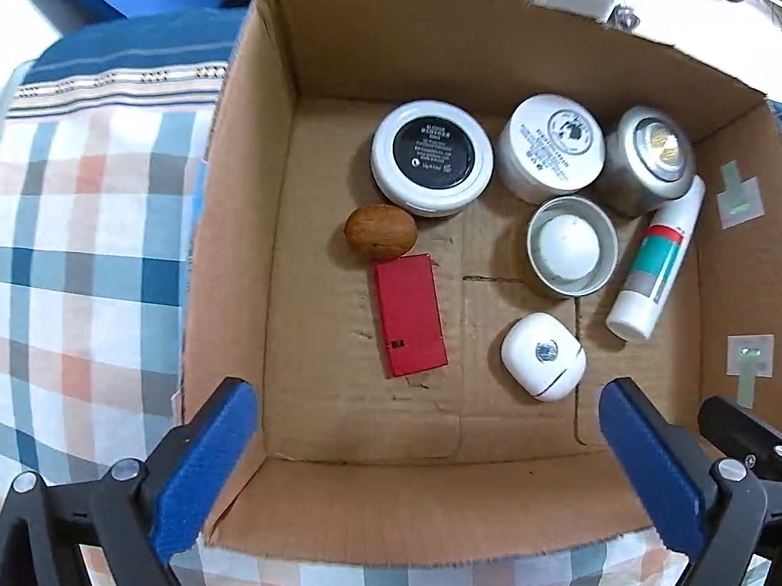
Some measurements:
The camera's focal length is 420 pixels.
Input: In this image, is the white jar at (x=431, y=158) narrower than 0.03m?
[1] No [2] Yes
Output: 1
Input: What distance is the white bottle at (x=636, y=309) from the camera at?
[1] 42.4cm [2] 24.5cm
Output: 2
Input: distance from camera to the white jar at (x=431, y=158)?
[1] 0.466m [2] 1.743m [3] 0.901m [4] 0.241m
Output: 4
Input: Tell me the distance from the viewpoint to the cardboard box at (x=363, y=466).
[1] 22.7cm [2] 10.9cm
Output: 1
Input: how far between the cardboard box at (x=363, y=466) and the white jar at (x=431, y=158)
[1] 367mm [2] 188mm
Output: 2
